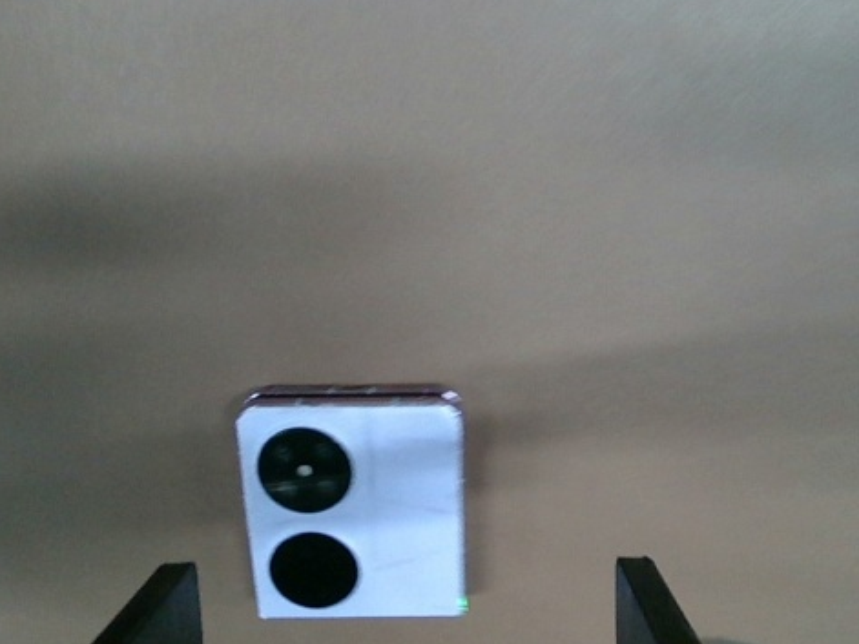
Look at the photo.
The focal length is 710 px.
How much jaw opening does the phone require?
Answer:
About 72 mm
